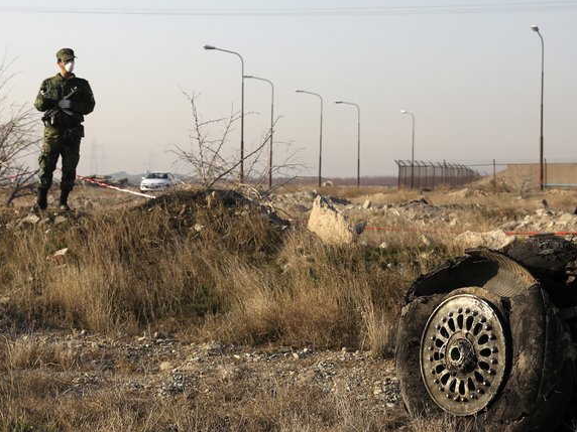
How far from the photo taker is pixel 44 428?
4930 millimetres

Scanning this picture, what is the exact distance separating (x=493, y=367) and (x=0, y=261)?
787cm

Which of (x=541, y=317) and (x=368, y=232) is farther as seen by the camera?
(x=368, y=232)

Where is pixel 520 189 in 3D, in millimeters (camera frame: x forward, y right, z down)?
(42116, 10892, -1232)

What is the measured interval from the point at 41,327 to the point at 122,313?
0.80 m

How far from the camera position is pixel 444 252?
402 inches

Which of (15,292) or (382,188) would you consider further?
(382,188)

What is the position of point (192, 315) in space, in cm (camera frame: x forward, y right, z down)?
(929, -99, 102)

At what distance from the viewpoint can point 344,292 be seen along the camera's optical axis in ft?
29.2

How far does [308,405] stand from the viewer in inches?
214

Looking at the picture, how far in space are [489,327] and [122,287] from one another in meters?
5.63

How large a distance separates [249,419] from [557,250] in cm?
196

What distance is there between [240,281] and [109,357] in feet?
7.08

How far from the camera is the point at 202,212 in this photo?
1149cm

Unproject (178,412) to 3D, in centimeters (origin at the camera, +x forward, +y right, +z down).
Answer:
(528, -64, 115)

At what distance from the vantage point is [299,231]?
11300 mm

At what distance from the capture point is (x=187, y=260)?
400 inches

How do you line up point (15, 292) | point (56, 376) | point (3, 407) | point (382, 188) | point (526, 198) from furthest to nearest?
point (382, 188), point (526, 198), point (15, 292), point (56, 376), point (3, 407)

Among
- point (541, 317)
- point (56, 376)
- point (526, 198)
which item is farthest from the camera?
point (526, 198)

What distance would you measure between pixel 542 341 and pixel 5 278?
777 cm

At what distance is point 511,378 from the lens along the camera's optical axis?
14.7 ft

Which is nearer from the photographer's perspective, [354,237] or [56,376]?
[56,376]

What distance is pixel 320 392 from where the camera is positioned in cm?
600
